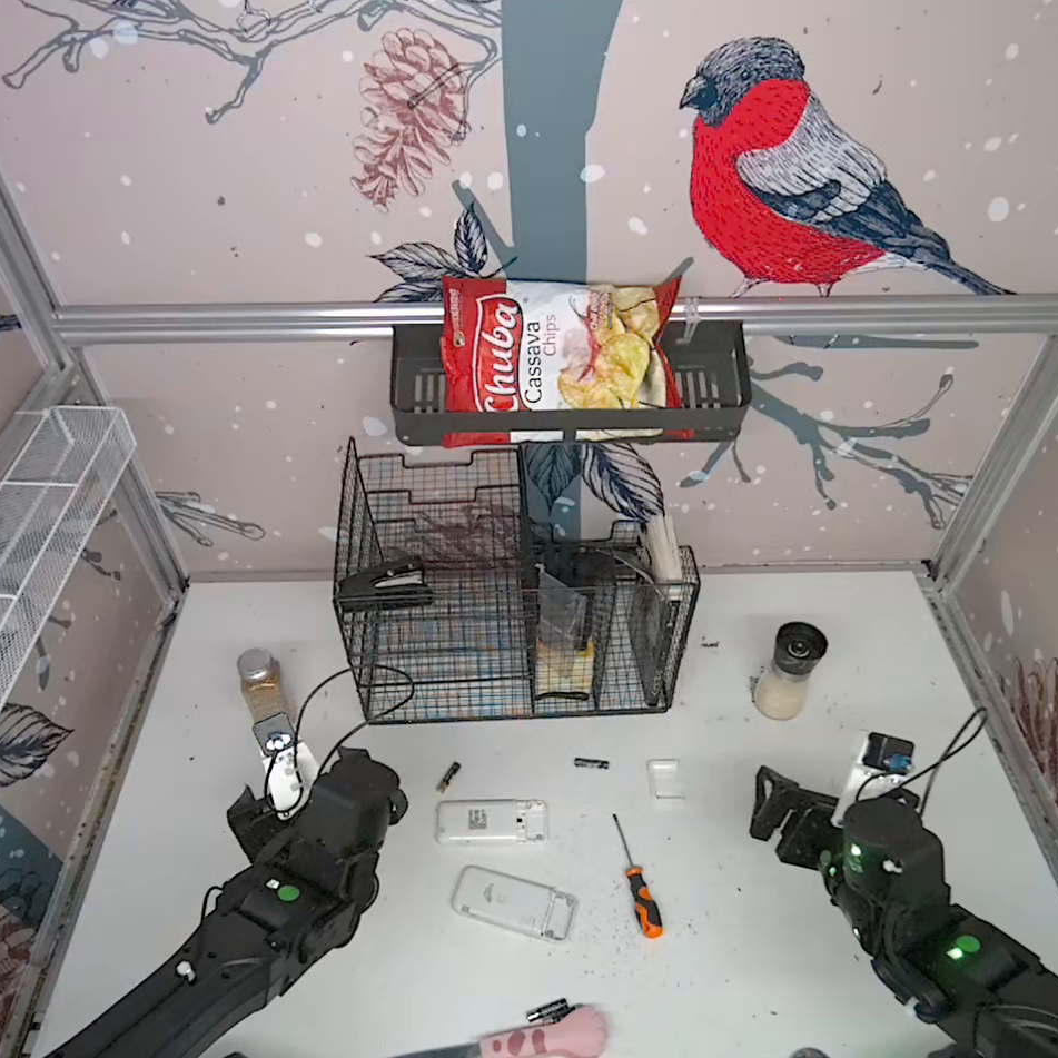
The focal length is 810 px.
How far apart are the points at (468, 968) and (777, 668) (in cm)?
51.2
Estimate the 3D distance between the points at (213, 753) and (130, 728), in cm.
17.1
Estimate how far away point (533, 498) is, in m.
1.181
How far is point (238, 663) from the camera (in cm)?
99.1
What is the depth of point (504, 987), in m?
0.850
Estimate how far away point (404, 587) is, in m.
0.918
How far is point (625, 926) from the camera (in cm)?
88.8
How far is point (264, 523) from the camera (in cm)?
121.1
